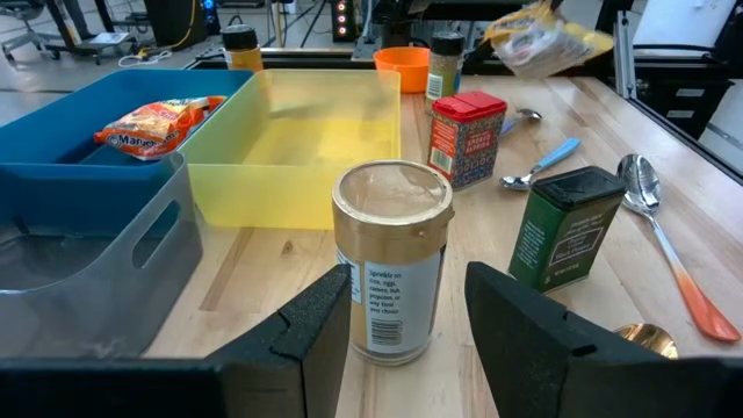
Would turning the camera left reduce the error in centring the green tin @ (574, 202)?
No.
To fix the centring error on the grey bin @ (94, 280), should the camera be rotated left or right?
Left.
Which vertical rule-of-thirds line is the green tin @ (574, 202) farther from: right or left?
Left.
